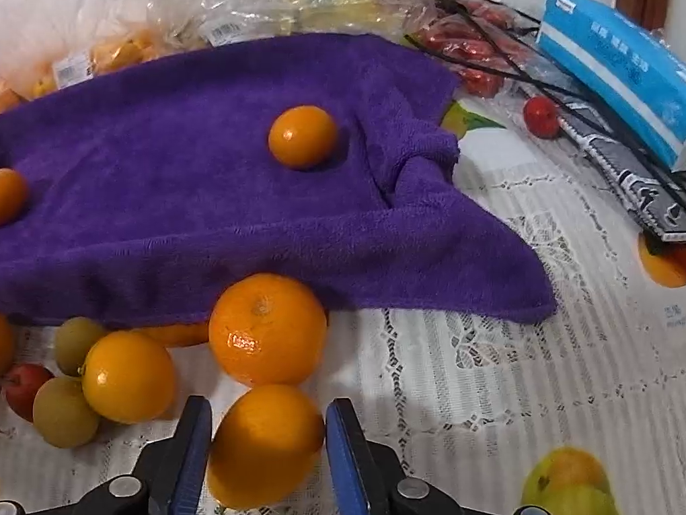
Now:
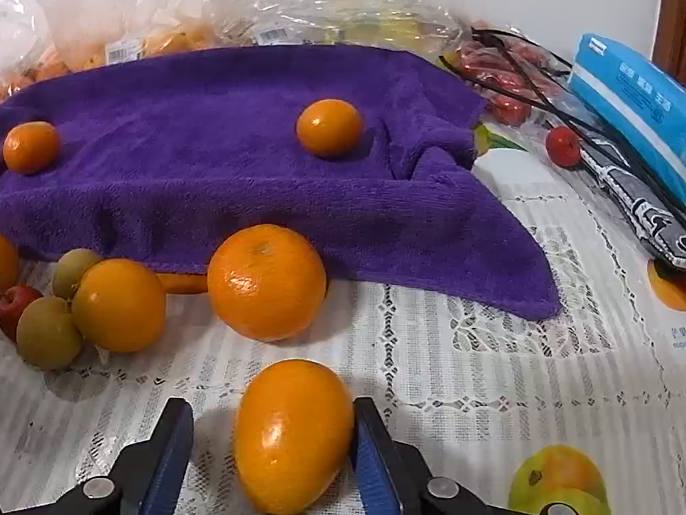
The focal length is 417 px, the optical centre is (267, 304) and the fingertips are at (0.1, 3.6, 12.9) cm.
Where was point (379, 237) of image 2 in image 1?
[373, 264]
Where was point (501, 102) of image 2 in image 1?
[472, 75]
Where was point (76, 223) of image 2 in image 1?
[65, 290]
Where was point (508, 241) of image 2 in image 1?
[500, 252]
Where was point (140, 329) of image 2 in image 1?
[153, 399]
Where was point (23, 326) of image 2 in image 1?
[39, 413]
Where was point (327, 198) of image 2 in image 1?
[317, 241]
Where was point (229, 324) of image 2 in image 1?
[236, 380]
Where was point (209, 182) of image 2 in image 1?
[195, 238]
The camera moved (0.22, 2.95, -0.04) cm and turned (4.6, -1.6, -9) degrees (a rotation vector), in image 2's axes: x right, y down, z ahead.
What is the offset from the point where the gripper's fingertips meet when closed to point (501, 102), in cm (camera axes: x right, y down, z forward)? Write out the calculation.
In image 1: (472, 75)
Lens distortion: too large to triangulate
Depth by eye ≈ 23.8 cm
Right of the camera ≈ 16.7 cm
Down from the camera ≈ -14.4 cm
Offset = (right, down, depth) − fingertips = (16.7, -14.4, 23.8) − (0.1, 3.6, 12.9) = (16.6, -18.0, 10.9) cm
If I closed now, would that point be between the fingertips? no
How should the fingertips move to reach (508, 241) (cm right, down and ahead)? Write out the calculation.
In image 1: (500, 252)
Lens distortion: too large to triangulate
Depth by eye ≈ 13.7 cm
Right of the camera ≈ 9.1 cm
Down from the camera ≈ -2.4 cm
Offset = (right, down, depth) − fingertips = (9.1, -2.4, 13.7) − (0.1, 3.6, 12.9) = (9.0, -6.0, 0.8) cm
If I closed now, would that point be between the fingertips? no
